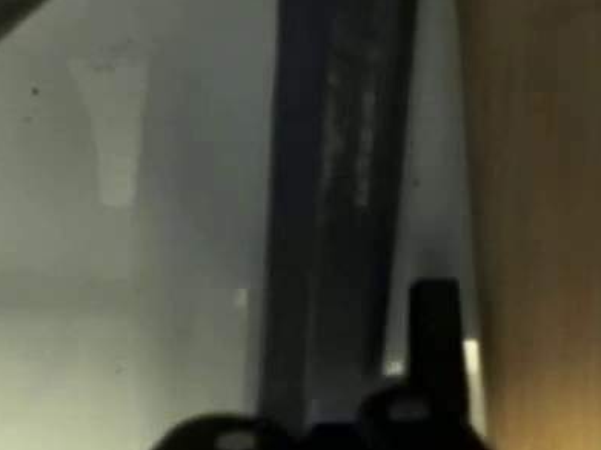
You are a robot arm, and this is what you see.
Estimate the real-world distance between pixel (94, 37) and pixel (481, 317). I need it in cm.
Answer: Close to 7.4 centimetres.
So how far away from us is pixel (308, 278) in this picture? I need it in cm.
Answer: About 17.1 centimetres.
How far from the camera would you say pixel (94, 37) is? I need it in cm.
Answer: 17.9 centimetres.
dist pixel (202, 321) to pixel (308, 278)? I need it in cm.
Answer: Straight line: 2.7 centimetres.
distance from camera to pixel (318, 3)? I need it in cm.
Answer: Somewhere near 16.1 centimetres.
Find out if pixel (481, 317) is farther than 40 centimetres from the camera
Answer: nope
